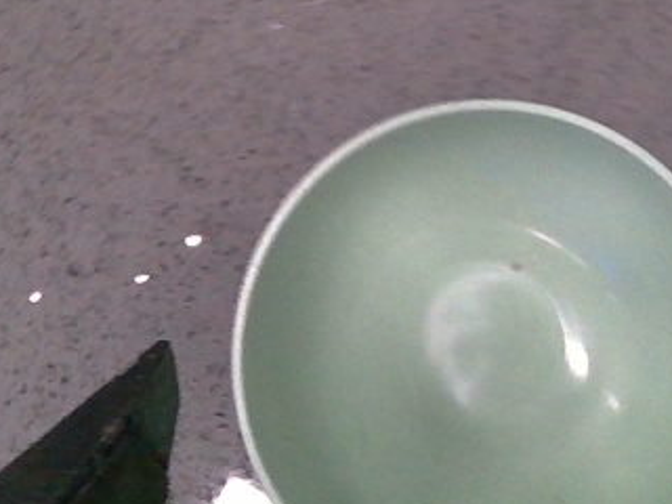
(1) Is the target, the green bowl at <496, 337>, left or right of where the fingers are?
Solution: right
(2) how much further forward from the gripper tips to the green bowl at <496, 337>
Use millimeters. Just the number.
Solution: 118
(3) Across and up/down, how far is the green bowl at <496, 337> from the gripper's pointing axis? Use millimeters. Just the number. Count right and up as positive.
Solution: (21, -99)
